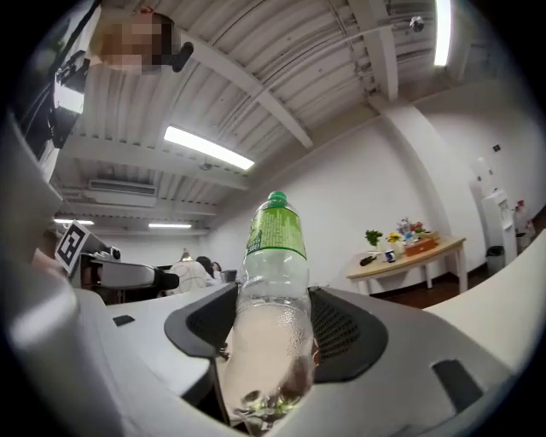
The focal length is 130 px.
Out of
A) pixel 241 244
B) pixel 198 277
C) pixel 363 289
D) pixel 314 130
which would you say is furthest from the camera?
pixel 241 244

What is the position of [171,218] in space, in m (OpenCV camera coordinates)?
(-3.618, -0.114, 3.837)

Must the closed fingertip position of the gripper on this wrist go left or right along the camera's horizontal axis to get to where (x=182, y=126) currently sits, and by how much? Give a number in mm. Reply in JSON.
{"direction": "left", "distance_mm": 1320}

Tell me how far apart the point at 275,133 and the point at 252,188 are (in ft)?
4.399

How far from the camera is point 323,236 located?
207.6 cm

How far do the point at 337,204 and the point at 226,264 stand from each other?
3524 millimetres

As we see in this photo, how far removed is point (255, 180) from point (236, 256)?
2.112 m

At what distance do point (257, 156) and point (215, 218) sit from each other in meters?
2.723

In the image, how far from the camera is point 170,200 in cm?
290.2

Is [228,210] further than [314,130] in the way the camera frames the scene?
Yes

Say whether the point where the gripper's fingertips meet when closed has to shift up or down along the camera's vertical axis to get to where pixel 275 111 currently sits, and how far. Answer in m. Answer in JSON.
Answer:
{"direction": "up", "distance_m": 1.460}

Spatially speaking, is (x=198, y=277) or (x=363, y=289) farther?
(x=363, y=289)

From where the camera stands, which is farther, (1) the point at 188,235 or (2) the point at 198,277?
(1) the point at 188,235

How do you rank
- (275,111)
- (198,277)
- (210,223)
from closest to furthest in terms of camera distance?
(198,277), (275,111), (210,223)

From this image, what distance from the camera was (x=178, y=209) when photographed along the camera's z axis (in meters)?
3.032

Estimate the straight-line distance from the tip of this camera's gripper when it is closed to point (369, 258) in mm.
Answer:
1444

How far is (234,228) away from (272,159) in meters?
2.111

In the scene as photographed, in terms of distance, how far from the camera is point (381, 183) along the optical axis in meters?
1.542

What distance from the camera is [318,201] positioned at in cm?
214.0

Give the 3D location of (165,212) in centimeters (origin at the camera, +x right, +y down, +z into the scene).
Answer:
(-342.0, -29.0, 334.6)

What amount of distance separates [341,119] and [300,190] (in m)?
1.530

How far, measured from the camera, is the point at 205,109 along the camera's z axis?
1277mm

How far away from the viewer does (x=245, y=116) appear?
1.570m

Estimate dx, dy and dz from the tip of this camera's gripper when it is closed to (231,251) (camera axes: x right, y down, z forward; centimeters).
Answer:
(-126.3, 80.6, 352.9)

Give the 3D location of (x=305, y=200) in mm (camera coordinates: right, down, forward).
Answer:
(562, -399, 2283)

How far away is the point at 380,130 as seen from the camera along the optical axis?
1.467 m

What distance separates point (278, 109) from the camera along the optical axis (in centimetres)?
133.1
